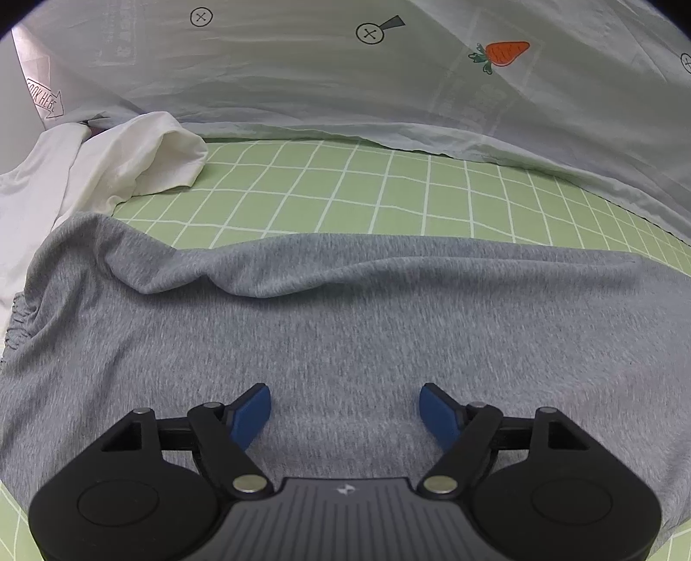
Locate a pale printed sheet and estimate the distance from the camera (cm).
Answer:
(345, 86), 29.4 cm

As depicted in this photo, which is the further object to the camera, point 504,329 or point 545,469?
point 504,329

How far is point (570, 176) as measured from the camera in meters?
0.288

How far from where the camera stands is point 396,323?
0.181 meters

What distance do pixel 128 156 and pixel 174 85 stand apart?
0.135 metres

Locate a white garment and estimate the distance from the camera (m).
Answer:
(108,163), 0.245 m

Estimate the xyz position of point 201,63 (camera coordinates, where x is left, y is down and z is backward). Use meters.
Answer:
(0.172, -0.304, -0.272)

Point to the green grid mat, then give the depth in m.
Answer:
[345,190], 0.265 m

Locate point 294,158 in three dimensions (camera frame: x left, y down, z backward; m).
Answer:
(0.050, -0.160, -0.299)

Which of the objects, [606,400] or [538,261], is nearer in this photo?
[606,400]

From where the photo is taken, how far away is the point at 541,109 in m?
0.259

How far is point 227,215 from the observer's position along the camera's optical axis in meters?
0.252

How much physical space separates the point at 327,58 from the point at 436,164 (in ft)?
0.554

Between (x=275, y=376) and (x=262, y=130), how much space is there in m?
0.299

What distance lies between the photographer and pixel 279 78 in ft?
0.953

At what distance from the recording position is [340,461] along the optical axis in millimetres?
134

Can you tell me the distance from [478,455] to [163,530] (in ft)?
0.236

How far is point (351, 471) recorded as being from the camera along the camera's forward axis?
131 millimetres

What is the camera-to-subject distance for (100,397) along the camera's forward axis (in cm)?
15.0

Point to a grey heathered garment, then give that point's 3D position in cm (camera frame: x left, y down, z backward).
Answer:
(345, 319), at (-0.1, 0.2, -18.3)

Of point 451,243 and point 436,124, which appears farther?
point 436,124
